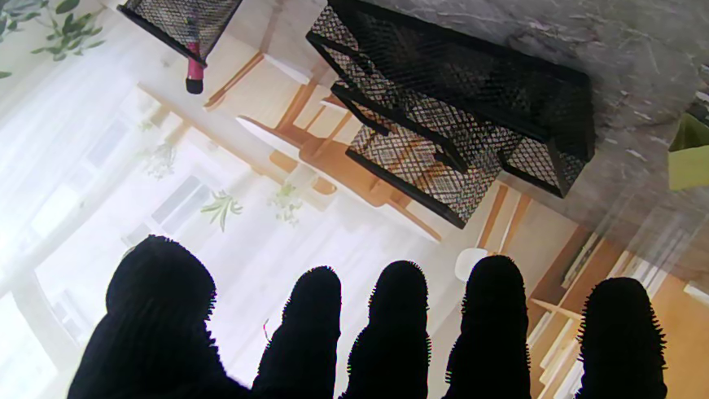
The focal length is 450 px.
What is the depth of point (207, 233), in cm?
66.5
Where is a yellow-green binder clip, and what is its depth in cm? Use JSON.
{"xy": [703, 163], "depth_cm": 22.0}
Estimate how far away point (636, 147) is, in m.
0.28
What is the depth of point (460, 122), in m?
0.29
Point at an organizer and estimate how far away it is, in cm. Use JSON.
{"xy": [457, 124], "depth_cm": 28.8}
